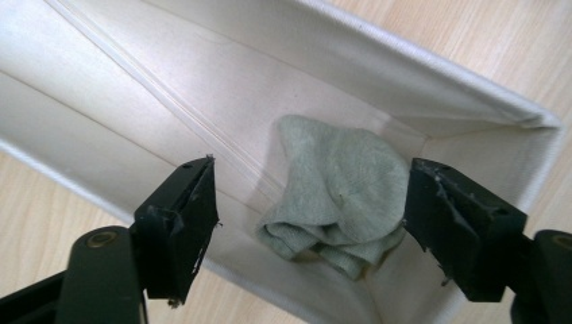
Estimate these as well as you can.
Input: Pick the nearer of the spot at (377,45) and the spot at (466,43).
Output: spot at (377,45)
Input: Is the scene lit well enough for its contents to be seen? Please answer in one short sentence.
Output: Yes, the scene is bright enough for its contents to be seen clearly.
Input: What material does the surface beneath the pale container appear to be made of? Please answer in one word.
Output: Wood
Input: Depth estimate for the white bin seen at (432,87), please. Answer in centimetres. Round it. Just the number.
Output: 11
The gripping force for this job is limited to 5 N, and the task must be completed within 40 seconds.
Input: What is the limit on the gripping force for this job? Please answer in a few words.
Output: 5 N
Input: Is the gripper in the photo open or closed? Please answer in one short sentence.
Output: The gripper is open, with its two fingers spread apart.
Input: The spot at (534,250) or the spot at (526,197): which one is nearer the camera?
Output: spot at (534,250)
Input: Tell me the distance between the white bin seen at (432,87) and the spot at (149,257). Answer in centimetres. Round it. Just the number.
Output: 11
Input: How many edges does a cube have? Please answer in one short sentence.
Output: A cube has twelve edges.
